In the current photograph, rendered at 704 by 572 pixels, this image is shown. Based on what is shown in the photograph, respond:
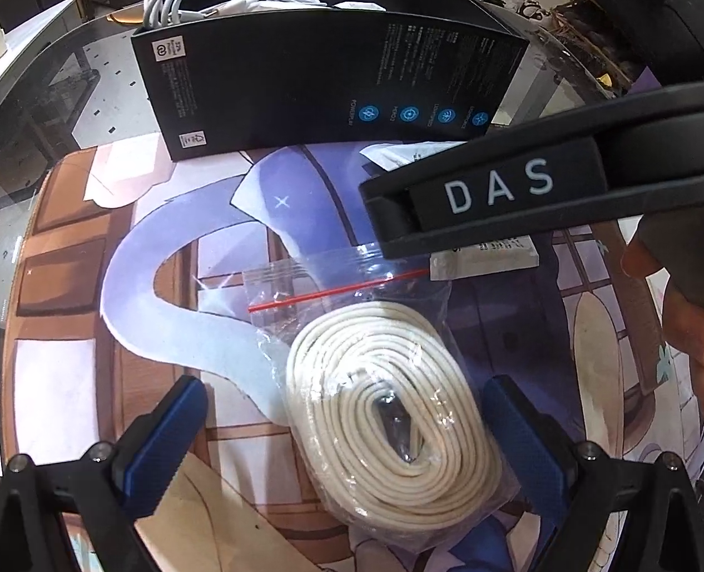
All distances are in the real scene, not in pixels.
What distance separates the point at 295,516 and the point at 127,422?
73mm

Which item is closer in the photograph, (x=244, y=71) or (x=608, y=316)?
(x=244, y=71)

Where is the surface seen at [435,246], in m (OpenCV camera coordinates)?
(0.017, -0.008, 0.068)

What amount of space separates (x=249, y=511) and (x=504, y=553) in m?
0.105

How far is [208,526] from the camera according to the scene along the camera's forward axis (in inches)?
3.69

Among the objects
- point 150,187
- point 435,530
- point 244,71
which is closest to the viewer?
point 435,530

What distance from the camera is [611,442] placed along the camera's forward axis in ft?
0.399

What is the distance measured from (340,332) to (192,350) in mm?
57

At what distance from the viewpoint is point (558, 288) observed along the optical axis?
15.0 cm

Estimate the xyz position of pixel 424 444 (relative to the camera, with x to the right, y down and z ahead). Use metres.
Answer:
(0.023, 0.050, 0.098)

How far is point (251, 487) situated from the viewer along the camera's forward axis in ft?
0.337

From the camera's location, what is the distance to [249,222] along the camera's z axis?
0.142 meters

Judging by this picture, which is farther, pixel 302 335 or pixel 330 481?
pixel 302 335

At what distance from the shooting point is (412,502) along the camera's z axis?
89 millimetres

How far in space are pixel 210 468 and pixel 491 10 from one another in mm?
253

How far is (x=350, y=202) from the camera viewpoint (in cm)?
15.2

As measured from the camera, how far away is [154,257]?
13.0 cm
